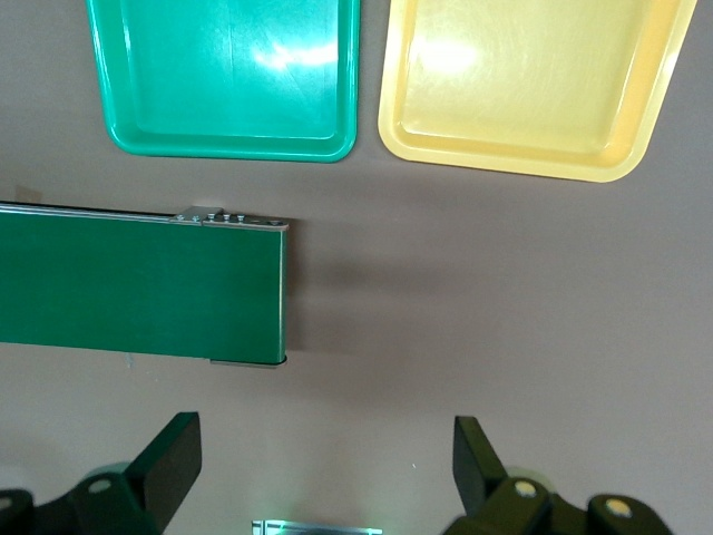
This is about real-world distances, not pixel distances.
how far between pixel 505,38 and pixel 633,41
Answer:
approx. 12.1 cm
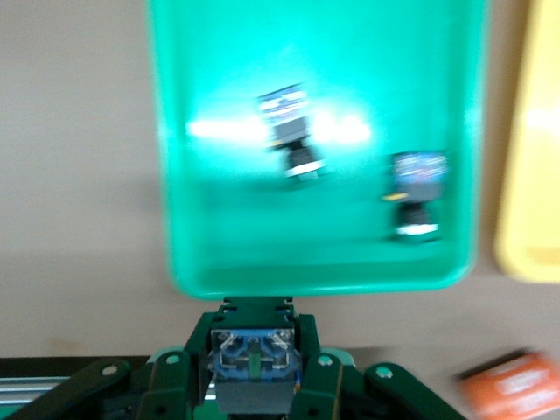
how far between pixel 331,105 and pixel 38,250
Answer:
approx. 28.8 cm
